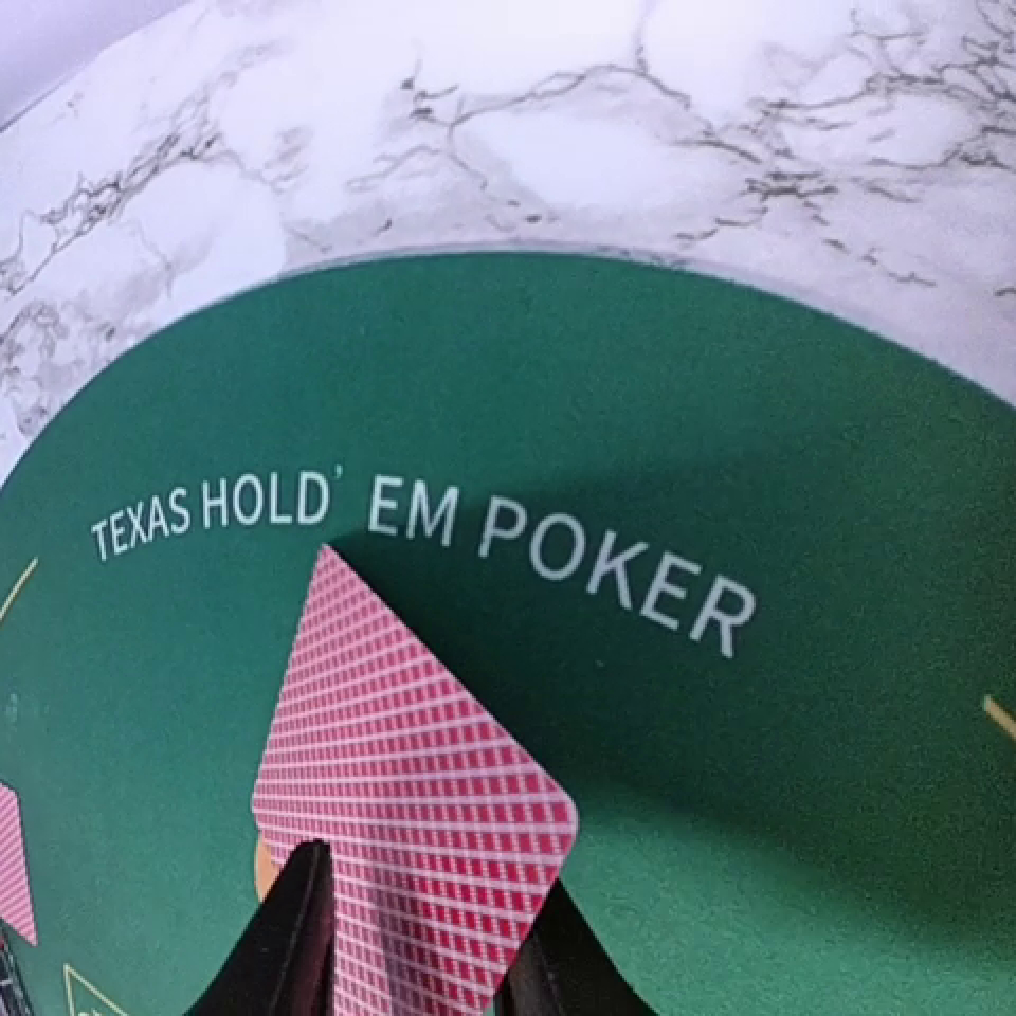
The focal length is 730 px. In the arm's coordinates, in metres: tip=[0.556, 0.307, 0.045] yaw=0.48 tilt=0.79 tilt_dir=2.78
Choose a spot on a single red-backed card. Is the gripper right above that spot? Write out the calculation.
Single red-backed card: pixel (413, 794)
Going straight down, the gripper lands at: (413, 871)
Error right in the image ~ 0.002 m
Error up in the image ~ 0.013 m
Image right, in the arm's axes = (cos(yaw), sin(yaw)) = (cos(0.48), sin(0.48)) = (0.887, 0.462)
Image up, in the arm's axes = (-sin(yaw), cos(yaw)) = (-0.462, 0.887)
Move = error right * image right + error up * image up = 0.002 * (0.887, 0.462) + 0.013 * (-0.462, 0.887) = (-0.004, 0.012) m
Target = tip + move = (0.556, 0.307) + (-0.004, 0.012) = (0.552, 0.319) m
Length of the move = sqrt((-0.004)**2 + 0.012**2) = 0.013 m
Lined up (within 0.02 m)? 0.013 < 0.02, so yes
